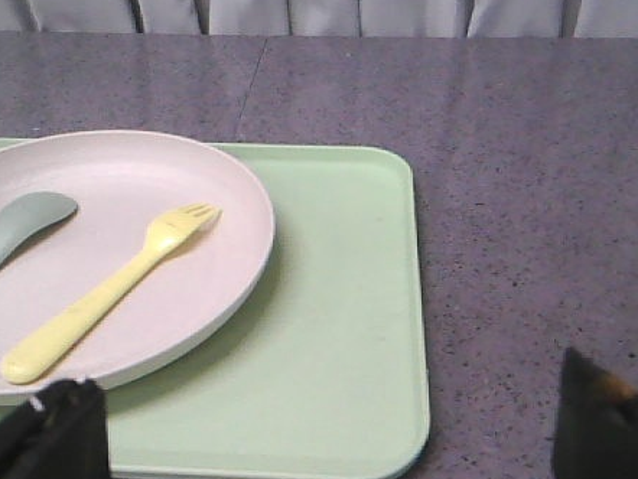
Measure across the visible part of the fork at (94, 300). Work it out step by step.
Actual size ≈ 15.3 cm
Edges: (7, 380), (201, 203)
Apparent size = sqrt((201 - 7)^2 + (380 - 203)^2) = 263 px
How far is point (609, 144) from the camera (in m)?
0.518
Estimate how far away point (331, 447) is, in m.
0.311
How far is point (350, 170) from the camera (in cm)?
48.9
